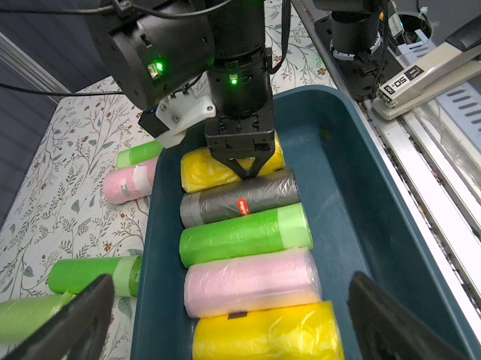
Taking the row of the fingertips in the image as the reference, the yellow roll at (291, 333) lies below it.
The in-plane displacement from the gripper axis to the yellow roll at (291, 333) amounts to 5.0 cm right and 12.2 cm down.
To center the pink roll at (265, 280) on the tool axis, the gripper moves 3.3 cm right and 10.6 cm down.
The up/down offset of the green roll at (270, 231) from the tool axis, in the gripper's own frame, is 9.0 cm down.
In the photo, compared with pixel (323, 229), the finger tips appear lower.
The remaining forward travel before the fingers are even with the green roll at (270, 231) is 11.8 cm.
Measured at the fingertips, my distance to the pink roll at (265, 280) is 13.6 cm.
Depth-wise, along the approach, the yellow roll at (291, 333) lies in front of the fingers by 4.6 cm.
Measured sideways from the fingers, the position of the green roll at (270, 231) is 4.2 cm right.
